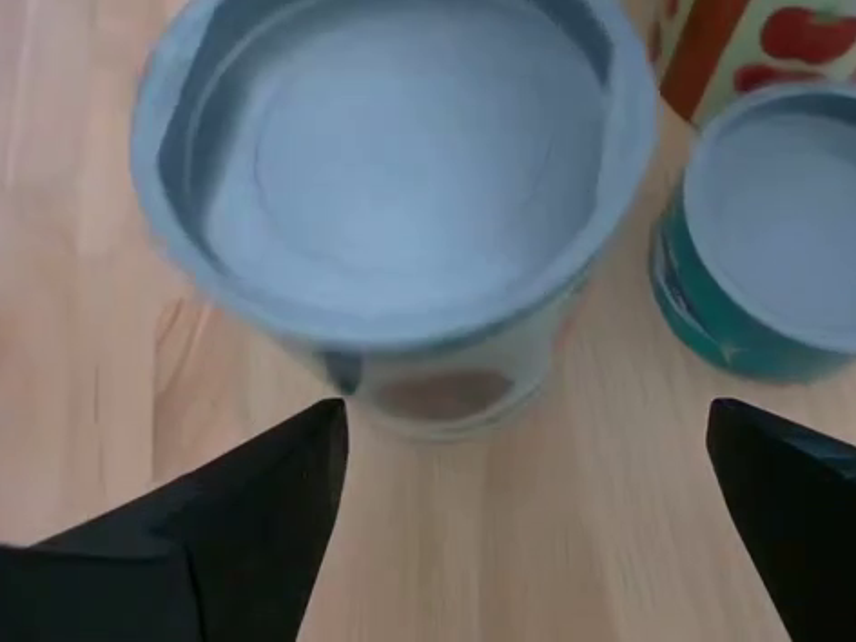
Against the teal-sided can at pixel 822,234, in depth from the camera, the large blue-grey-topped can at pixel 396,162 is closer.
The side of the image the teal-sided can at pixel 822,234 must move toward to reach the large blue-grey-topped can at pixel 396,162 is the left.
